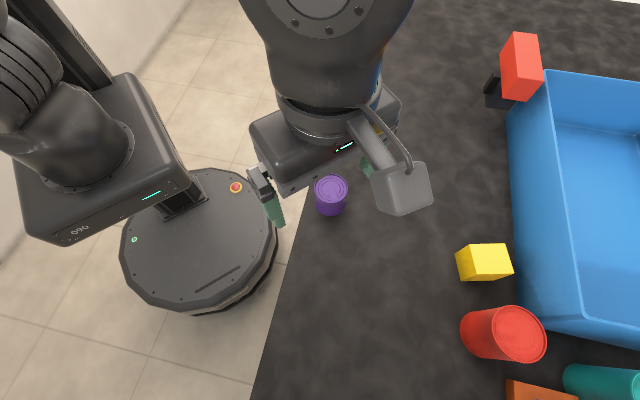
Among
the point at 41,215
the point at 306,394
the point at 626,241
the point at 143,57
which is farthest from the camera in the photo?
the point at 143,57

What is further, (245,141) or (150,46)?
(150,46)

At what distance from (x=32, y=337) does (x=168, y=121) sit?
112.1 centimetres

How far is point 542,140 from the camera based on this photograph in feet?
1.662

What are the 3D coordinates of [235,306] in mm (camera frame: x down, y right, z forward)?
(419, -333, 1123)

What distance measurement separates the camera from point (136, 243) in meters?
1.023

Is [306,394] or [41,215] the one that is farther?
[41,215]

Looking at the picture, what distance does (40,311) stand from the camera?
3.804ft

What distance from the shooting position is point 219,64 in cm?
179.0

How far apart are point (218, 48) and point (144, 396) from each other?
6.187ft

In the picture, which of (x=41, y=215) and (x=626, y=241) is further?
(x=626, y=241)

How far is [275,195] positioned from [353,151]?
0.076m

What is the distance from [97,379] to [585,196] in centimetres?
158.6

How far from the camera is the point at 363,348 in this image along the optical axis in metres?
0.457

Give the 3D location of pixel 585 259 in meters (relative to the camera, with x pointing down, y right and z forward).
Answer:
(0.107, 0.478, 0.513)

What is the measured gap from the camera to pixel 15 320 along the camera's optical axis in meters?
1.145

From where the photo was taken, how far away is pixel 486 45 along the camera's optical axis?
30.52 inches

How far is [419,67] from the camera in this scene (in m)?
0.739

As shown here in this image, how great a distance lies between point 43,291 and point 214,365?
806 mm

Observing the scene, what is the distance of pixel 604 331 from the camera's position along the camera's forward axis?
389 mm

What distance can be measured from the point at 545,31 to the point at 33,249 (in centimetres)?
208.6

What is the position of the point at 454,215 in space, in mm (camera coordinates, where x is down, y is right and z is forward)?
(30, 263, 557)

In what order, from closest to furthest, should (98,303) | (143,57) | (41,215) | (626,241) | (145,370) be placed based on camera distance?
1. (41,215)
2. (626,241)
3. (145,370)
4. (98,303)
5. (143,57)
